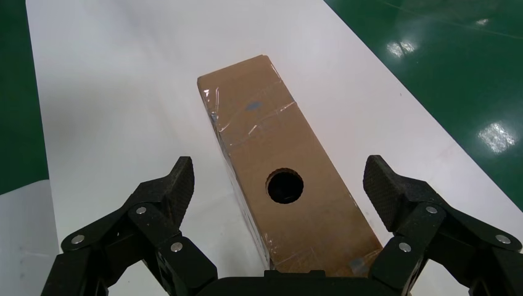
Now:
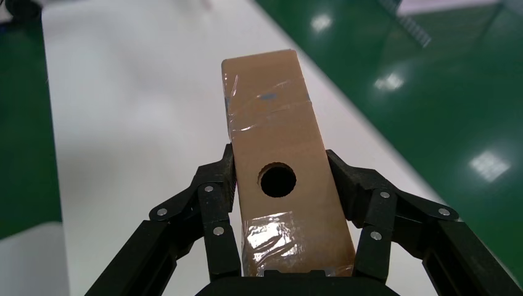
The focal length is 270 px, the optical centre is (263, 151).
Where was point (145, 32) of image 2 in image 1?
out of view
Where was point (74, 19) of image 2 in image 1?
out of view
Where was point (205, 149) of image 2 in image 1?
hidden
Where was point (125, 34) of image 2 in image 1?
out of view
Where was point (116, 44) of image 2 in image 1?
out of view
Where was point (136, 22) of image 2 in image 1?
out of view
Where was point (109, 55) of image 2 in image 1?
out of view
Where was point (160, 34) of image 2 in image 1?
out of view
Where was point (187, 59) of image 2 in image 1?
out of view
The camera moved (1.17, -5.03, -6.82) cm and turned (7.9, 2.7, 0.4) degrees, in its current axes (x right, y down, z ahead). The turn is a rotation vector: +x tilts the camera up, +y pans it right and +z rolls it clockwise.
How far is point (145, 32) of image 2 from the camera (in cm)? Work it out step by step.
Match in image 1: out of view, so can't triangulate
Estimated depth ≈ 63.1 cm
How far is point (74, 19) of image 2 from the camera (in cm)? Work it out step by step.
Match in image 1: out of view, so can't triangulate
Estimated depth ≈ 66.7 cm
